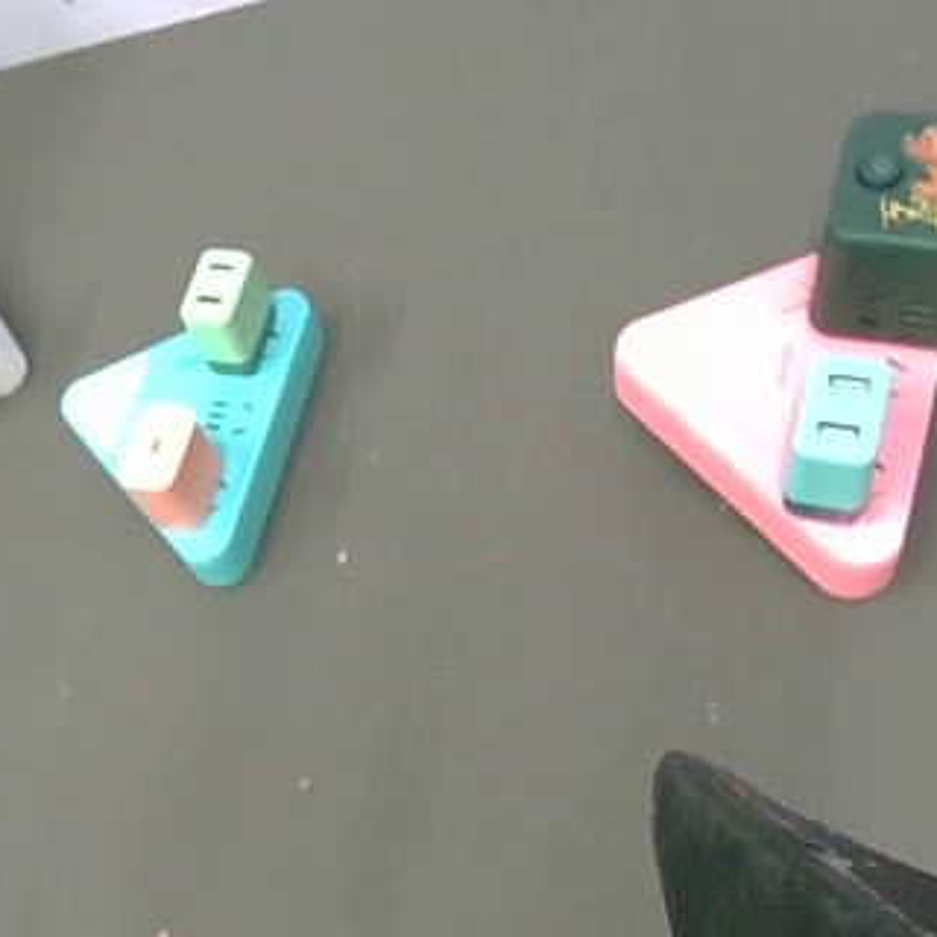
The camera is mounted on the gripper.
end effector to the pink power strip at (710, 373) axial: 26.8 cm.
jaw tips to the dark green plug at (926, 191) forward along the tool axis: 26.3 cm.
